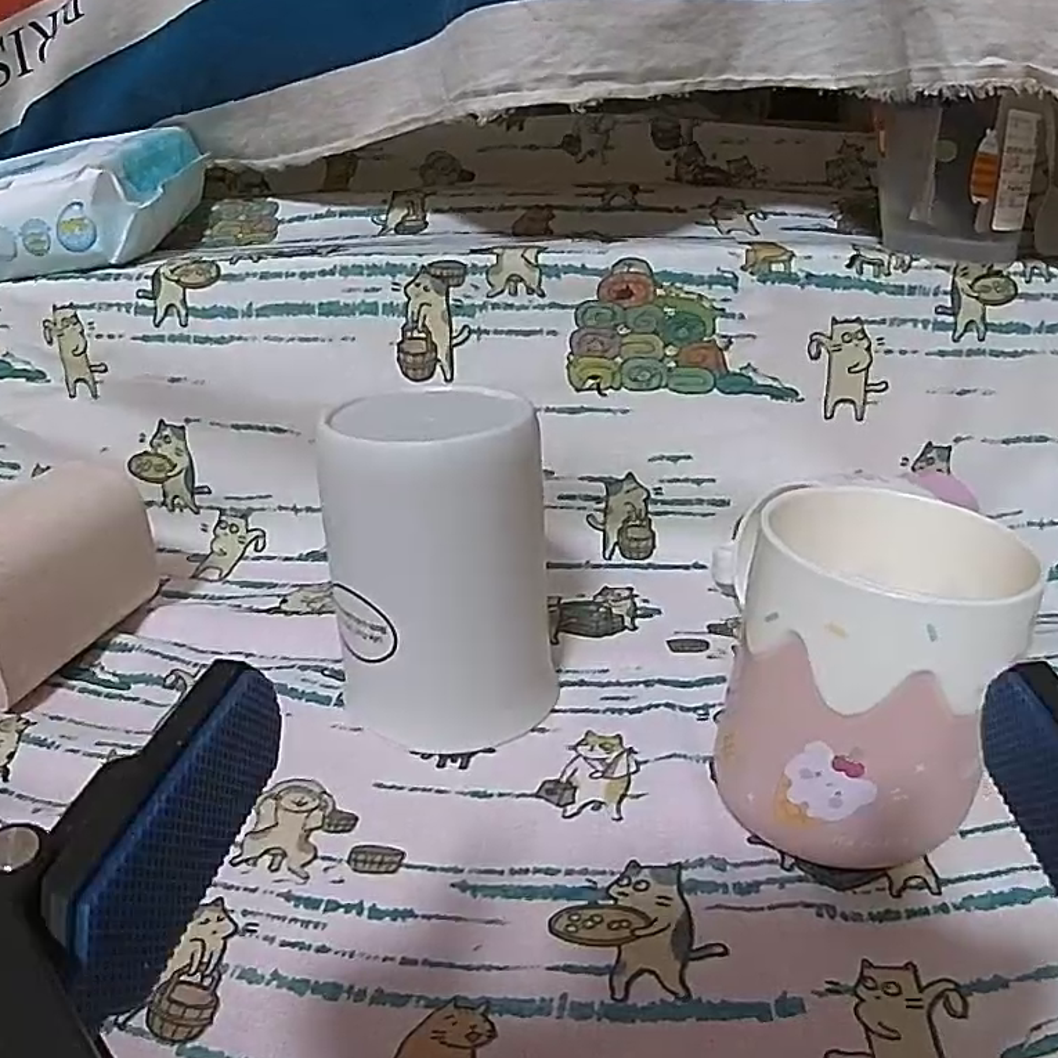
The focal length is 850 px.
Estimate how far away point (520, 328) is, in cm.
39.0
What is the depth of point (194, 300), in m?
0.371
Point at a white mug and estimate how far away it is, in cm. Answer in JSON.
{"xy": [443, 571], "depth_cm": 25.7}
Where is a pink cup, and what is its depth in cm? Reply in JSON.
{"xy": [871, 689], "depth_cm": 19.4}
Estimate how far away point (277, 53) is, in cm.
39.4
